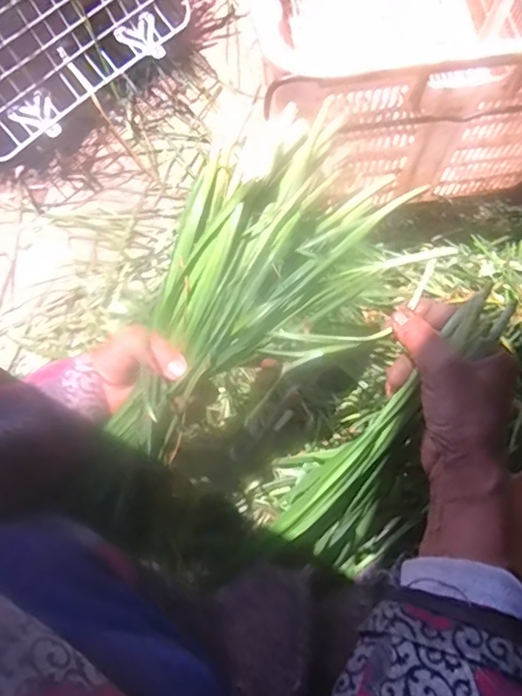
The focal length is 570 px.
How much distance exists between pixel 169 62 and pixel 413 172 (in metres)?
0.558

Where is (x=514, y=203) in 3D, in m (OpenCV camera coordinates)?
(0.428, -0.247, 0.961)

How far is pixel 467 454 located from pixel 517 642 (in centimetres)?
10.0

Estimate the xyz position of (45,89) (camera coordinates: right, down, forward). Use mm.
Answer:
(-341, -410, 895)

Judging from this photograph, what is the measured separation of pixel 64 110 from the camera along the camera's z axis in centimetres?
90.6

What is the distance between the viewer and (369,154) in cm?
80.3

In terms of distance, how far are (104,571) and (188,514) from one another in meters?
0.264

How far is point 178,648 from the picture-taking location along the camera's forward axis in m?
0.316

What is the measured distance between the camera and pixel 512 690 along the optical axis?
11.29 inches

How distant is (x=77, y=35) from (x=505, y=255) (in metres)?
0.764

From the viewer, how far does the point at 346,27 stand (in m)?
1.127

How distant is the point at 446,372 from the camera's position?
1.187 ft

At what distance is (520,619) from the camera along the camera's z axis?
308 millimetres

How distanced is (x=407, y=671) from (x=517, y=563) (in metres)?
0.276

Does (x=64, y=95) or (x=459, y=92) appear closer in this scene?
(x=459, y=92)

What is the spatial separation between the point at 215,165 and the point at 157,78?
0.754 meters

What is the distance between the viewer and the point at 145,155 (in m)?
1.025

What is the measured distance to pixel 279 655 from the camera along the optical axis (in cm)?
33.9

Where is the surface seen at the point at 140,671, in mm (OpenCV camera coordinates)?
(-62, 166, 299)
